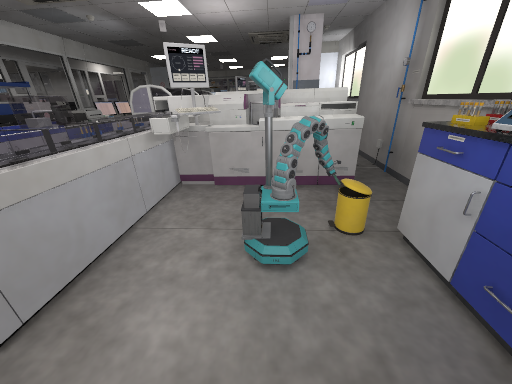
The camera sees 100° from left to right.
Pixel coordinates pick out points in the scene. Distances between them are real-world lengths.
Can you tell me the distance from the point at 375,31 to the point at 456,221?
12.451ft

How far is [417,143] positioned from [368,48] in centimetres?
235.4

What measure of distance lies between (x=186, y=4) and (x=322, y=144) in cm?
319.8

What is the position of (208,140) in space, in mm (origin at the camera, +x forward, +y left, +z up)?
(2710, 604, 655)

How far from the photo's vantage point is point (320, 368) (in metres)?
0.915

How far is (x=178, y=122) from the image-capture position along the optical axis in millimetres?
2319

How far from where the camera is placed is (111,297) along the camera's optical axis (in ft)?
4.222

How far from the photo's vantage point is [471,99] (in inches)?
73.34

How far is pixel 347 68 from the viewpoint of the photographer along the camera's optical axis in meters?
5.098

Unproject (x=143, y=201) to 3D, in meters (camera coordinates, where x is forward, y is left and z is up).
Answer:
(2.153, 1.136, -0.096)

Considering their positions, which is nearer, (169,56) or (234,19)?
(169,56)

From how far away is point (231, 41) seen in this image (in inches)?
202.01

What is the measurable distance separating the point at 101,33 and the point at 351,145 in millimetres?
5195

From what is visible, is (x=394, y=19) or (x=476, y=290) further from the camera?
(x=394, y=19)

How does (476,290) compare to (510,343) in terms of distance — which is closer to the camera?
(510,343)

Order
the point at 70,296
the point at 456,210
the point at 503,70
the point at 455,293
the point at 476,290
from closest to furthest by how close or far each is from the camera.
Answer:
the point at 476,290, the point at 456,210, the point at 455,293, the point at 70,296, the point at 503,70

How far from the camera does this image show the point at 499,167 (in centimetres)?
92.0

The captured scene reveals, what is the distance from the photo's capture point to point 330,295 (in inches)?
49.16

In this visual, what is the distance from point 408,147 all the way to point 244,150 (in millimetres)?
2051

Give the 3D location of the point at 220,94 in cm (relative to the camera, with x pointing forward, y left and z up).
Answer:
(303.3, 50.5, 138.7)

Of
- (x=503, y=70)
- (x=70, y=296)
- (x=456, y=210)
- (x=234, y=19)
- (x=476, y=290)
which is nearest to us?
(x=476, y=290)

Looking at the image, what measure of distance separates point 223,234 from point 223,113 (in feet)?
5.365

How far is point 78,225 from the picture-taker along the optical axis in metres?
1.433
